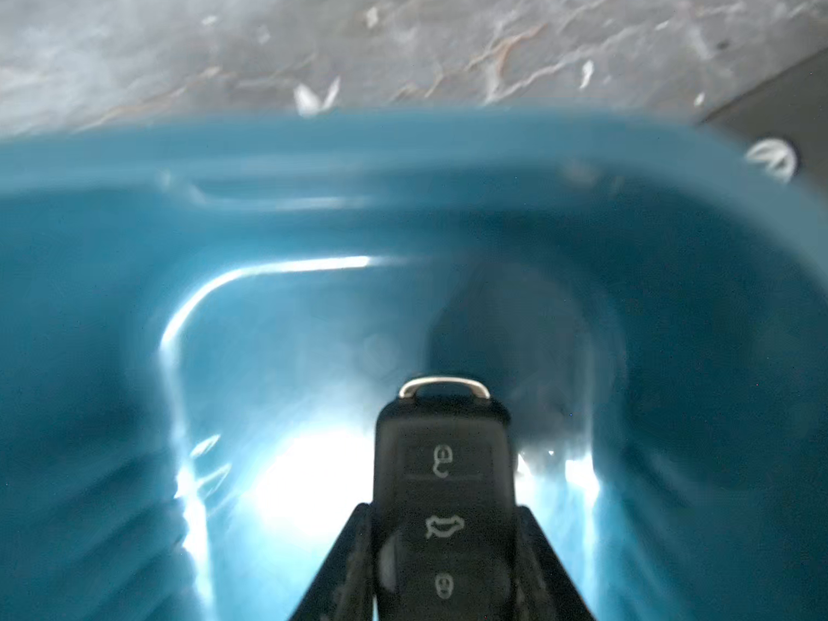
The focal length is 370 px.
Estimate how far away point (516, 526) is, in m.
0.08
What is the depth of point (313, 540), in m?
0.12
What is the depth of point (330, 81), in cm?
9.8
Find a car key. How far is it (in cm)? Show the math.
Position in the image: (444, 457)
Edge pixels: (371, 507), (515, 507)
Span in pixels = 515 - 371 = 144 px
Physical span ≈ 3.1 cm
Depth = focal length × physical span / span in pixels = 370 × 3.1 / 144 = 8.0 cm
